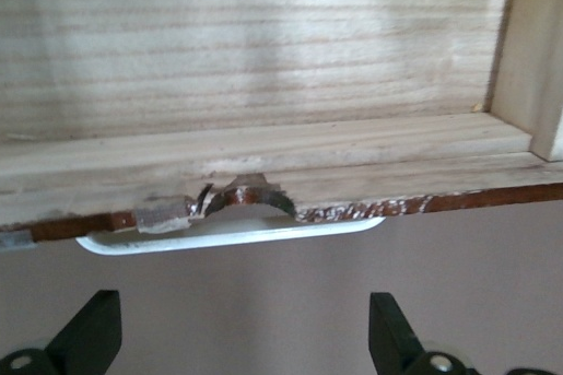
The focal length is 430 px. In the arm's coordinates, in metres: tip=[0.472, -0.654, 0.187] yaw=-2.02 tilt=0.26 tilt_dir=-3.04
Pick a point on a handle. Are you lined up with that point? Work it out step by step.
Handle: pixel (235, 236)
Spot straight below the gripper: (235, 241)
Gap right in the image ≈ 0.001 m
Gap up in the image ≈ 0.003 m
Image right, in the arm's axes = (cos(yaw), sin(yaw)) = (cos(-2.02), sin(-2.02)) = (-0.434, -0.901)
Image up, in the arm's axes = (-sin(yaw), cos(yaw)) = (0.901, -0.434)
Move = gap right * image right + gap up * image up = 0.001 * (-0.434, -0.901) + 0.003 * (0.901, -0.434) = (0.002, -0.002) m
New position = tip + move = (0.472, -0.654) + (0.002, -0.002) = (0.474, -0.656) m
Length of the move = sqrt(0.002^2 + (-0.002)^2) = 0.003 m
Lined up (within 0.02 m)? 0.003 < 0.02, so yes
